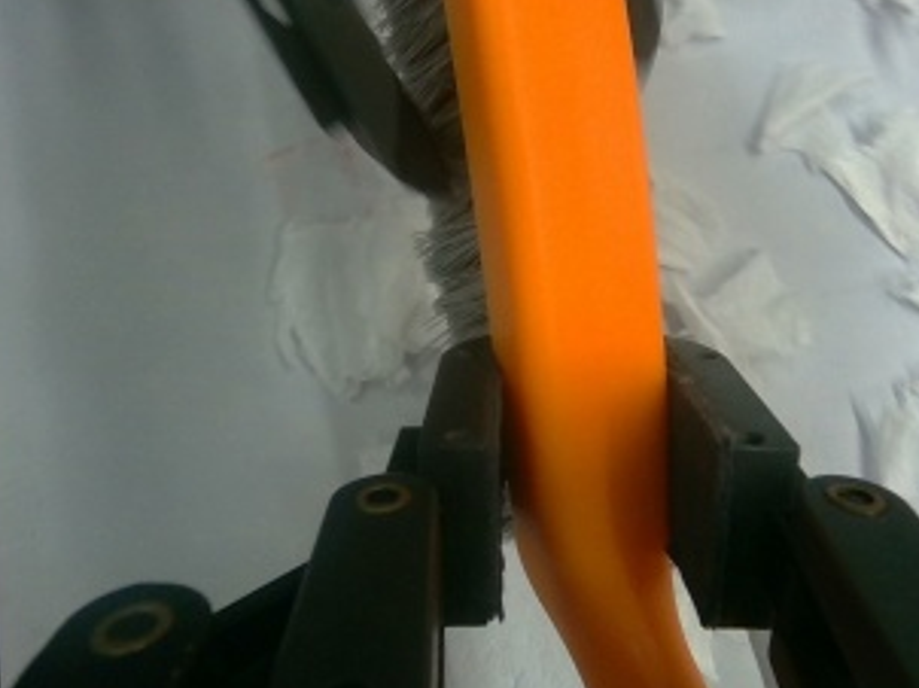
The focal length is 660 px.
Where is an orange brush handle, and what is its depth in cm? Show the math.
Location: (540, 44)
Edge pixels: (500, 365), (660, 343)
Span in pixels = sqrt((660 - 500)^2 + (365 - 343)^2) = 162 px
Actual span ≈ 2.2 cm
Distance = focal length * actual span / span in pixels = 660 * 2.2 / 162 = 9.0 cm
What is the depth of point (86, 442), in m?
0.177
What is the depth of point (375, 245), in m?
0.201
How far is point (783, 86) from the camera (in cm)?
23.7
